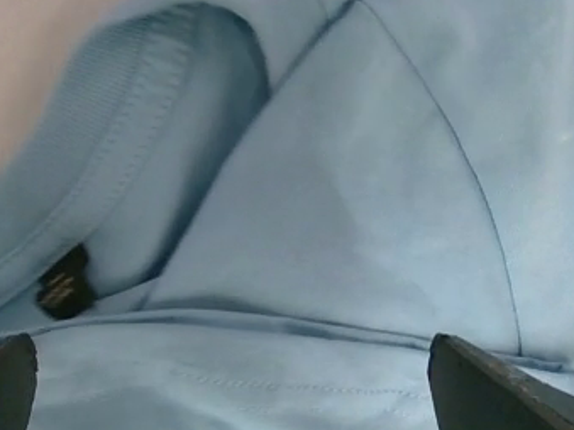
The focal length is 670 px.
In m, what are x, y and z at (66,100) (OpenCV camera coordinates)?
(-0.054, -0.028, 0.162)

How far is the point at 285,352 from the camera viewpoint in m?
0.19

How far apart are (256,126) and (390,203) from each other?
0.145 feet

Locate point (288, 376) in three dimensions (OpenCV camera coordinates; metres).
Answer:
(0.000, 0.047, 0.191)

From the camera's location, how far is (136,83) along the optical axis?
16.6 centimetres

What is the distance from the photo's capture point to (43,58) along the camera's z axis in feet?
0.52

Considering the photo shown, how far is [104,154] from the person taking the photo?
16.7 cm

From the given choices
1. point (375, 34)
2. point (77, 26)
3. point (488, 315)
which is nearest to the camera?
point (77, 26)

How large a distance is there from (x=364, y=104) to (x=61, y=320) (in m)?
0.10

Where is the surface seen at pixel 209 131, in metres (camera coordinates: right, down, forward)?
(-0.020, -0.021, 0.173)

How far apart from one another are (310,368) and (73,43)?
4.29 inches

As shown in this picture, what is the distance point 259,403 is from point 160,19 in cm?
10.7

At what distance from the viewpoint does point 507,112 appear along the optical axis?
0.20 metres

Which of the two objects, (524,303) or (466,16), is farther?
(524,303)

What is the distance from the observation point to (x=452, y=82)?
0.19 m

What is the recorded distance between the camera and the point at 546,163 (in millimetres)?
204

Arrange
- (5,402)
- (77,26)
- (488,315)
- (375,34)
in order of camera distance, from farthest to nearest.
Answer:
(488,315)
(375,34)
(77,26)
(5,402)

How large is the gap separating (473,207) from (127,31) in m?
0.11

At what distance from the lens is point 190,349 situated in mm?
179

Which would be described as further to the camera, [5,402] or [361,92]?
[361,92]

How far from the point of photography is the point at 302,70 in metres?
0.18

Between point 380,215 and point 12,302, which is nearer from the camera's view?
point 12,302

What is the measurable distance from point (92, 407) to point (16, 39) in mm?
98
